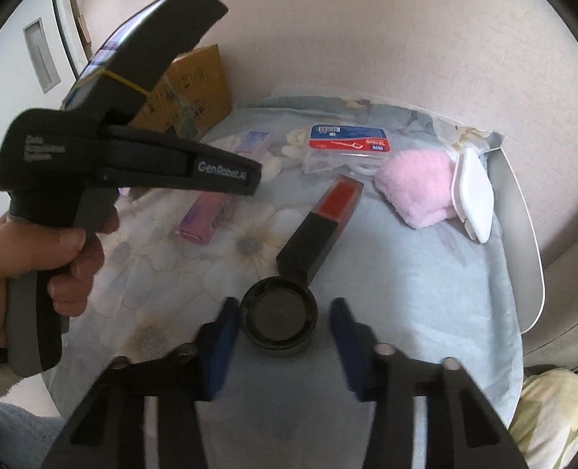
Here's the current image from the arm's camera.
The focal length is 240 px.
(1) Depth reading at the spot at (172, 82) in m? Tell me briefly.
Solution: It's roughly 0.178 m from the lens.
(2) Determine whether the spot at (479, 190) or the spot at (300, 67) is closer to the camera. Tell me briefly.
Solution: The spot at (479, 190) sits closer.
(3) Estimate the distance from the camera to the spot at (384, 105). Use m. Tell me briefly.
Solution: Around 0.216 m.
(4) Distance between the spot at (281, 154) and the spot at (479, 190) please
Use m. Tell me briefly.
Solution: About 0.185 m.
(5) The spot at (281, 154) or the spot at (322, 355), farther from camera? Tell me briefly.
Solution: That's the spot at (281, 154).
